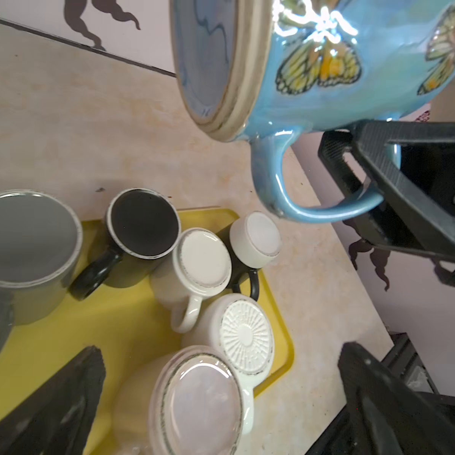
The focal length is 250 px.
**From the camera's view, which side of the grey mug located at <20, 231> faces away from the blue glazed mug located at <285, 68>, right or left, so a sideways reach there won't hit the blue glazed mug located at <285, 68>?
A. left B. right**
A.

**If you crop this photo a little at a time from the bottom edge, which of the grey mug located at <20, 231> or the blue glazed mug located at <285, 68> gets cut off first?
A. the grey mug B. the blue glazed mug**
A.

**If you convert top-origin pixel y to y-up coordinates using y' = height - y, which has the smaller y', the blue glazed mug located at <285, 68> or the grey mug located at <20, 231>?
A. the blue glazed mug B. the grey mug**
B.

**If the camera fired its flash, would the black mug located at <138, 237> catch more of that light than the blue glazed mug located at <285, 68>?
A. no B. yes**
A.

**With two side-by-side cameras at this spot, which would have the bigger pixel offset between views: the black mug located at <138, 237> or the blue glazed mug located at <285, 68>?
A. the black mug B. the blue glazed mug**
B.

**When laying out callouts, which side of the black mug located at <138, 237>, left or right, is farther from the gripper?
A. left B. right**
A.

